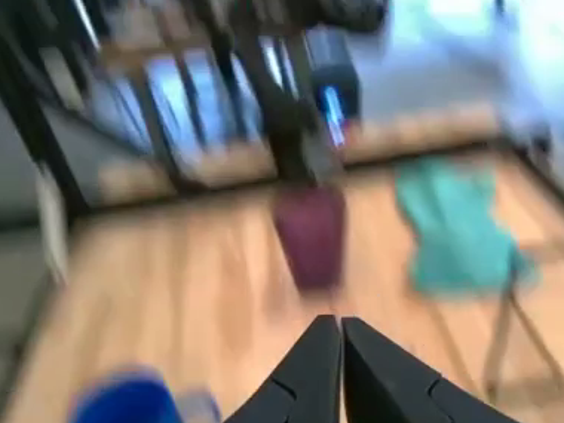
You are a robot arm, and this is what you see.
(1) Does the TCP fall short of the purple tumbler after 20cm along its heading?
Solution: Yes
